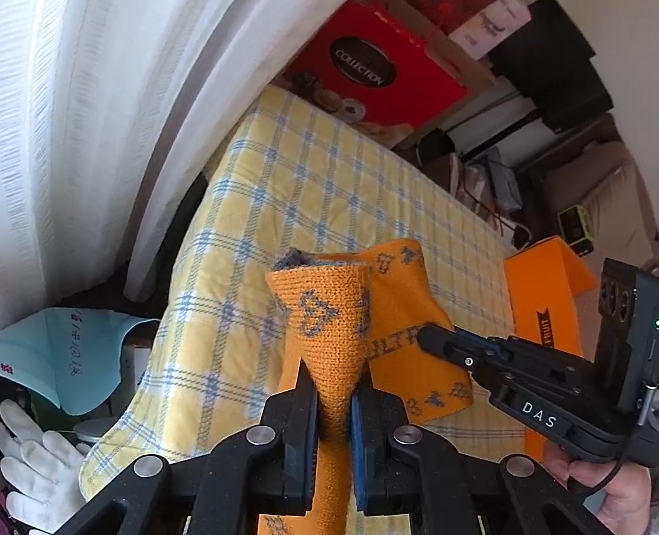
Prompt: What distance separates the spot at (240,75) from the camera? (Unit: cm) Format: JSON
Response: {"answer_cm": 24.1}

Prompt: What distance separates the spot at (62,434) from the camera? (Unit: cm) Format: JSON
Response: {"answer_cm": 30.3}

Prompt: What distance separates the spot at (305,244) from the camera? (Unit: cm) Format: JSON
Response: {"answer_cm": 27.6}

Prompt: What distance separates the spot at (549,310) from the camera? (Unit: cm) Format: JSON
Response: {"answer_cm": 40.5}

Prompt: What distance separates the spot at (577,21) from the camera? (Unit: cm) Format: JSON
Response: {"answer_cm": 67.9}

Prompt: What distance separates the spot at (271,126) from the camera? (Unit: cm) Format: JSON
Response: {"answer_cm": 30.2}

